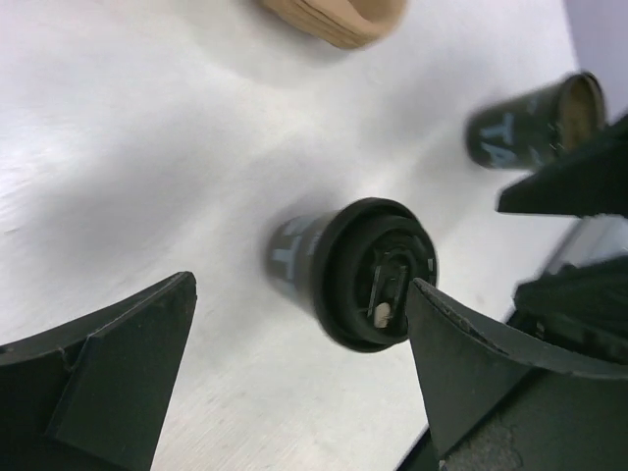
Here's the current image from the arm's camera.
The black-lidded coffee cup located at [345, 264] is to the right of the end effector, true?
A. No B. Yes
B.
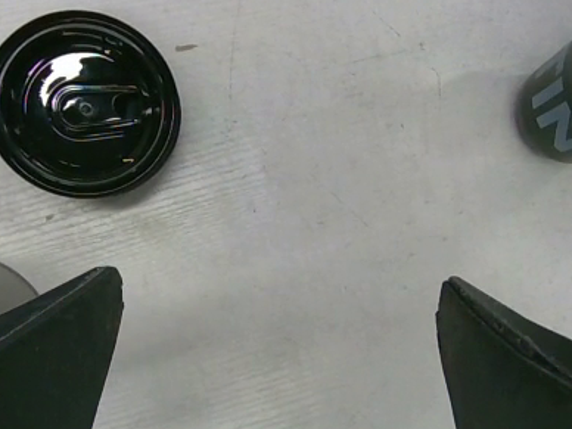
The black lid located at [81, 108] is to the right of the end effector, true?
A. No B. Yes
A.
